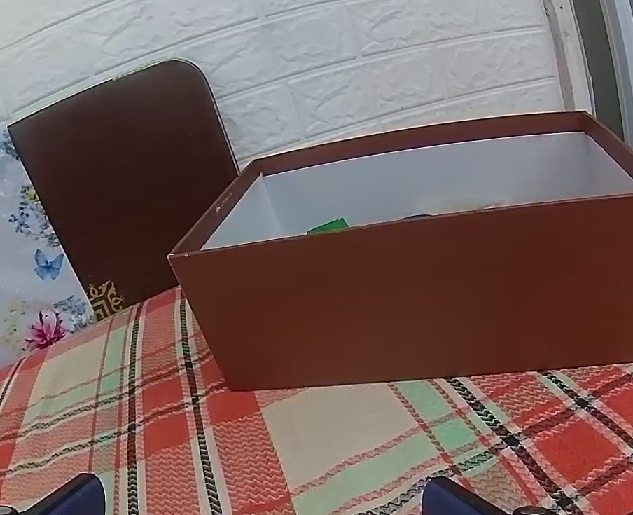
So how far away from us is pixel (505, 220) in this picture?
Approximately 232 millimeters.
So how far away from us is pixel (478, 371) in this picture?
Approximately 280 millimeters.
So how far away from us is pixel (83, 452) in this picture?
Approximately 311 millimeters.
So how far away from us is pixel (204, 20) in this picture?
Approximately 506 millimeters.
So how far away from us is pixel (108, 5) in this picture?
Approximately 472 millimeters.
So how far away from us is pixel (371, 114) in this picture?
Approximately 584 millimeters.
